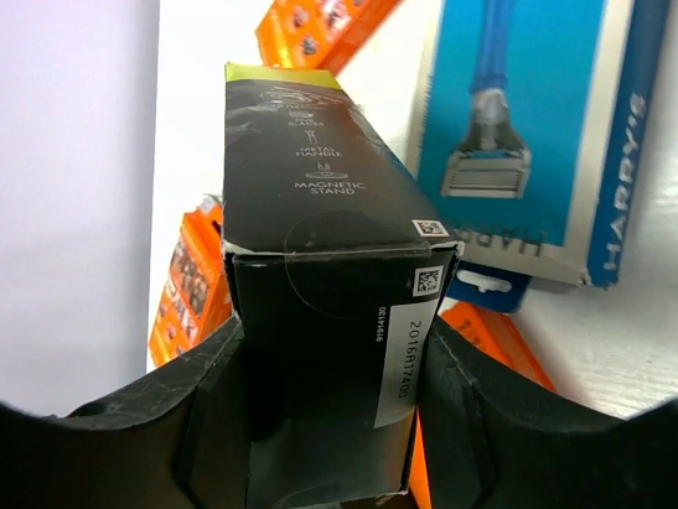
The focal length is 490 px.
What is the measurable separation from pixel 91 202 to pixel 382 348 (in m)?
0.705

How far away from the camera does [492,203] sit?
233 mm

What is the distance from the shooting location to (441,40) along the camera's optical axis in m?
0.260

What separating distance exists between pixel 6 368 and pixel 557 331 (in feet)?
2.272

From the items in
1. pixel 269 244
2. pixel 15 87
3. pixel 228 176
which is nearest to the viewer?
pixel 269 244

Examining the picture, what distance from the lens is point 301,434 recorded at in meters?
0.129

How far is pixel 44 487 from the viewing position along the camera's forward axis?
4.6cm

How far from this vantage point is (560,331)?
238mm

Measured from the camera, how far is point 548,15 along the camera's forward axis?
21.4 centimetres

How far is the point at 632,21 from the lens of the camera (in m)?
0.189

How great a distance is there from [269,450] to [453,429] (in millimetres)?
62

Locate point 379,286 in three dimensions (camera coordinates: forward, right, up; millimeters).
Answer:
(108, 9, -7)

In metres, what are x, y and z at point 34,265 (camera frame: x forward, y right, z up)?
(0.664, -0.417, -0.015)

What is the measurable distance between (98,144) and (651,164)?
2.341ft

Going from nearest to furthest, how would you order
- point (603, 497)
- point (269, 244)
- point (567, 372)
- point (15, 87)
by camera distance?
point (603, 497) < point (269, 244) < point (567, 372) < point (15, 87)

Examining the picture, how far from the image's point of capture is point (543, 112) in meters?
0.215

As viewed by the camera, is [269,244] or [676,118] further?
[676,118]

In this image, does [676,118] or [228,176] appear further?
[676,118]

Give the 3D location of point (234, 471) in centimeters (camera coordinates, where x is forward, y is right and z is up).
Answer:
(10.5, -2.2, -4.7)

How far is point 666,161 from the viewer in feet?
0.670

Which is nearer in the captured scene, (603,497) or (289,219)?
(603,497)

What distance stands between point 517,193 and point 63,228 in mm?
661

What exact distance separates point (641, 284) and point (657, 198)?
37mm
